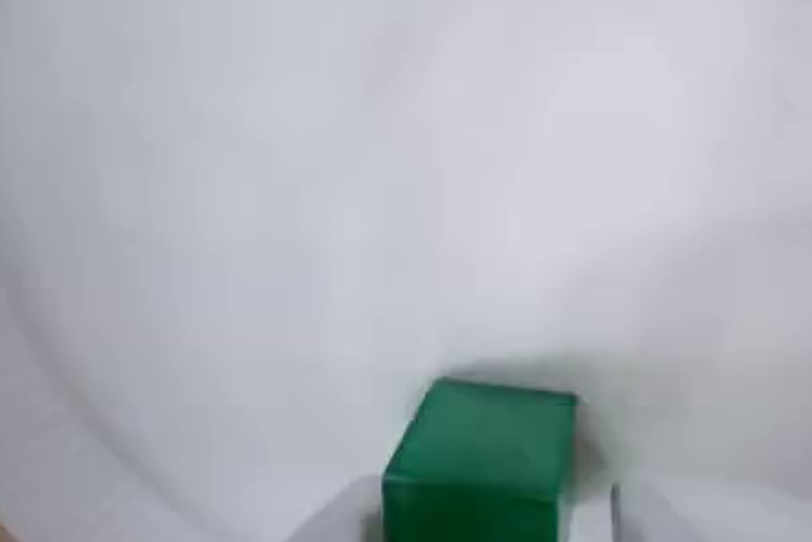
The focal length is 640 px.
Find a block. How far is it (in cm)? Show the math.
Location: (479, 469)
Edges: (383, 493), (567, 510)
Apparent span = √((567 - 383)² + (510 - 493)²) = 185 px
True span ≈ 2.0 cm
Depth = focal length × true span / apparent span = 640 × 2.0 / 185 = 6.9 cm
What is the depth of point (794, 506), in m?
0.08
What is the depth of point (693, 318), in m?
0.08
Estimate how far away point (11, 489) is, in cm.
10.6
